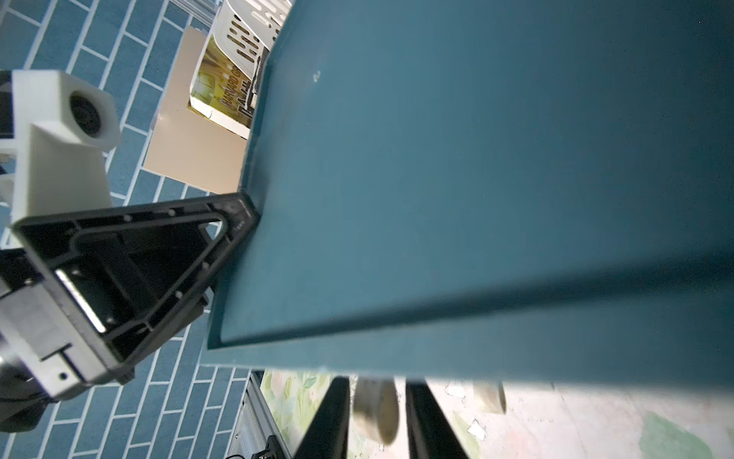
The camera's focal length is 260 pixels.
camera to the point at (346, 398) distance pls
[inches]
Relative to the camera, the point at (346, 398) sits at a depth of 3.0 in.
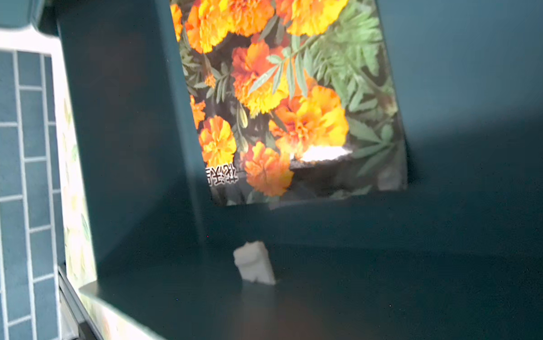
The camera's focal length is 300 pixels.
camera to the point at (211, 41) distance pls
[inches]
Relative to the camera, the point at (211, 41) sits at a depth of 5.5 in.
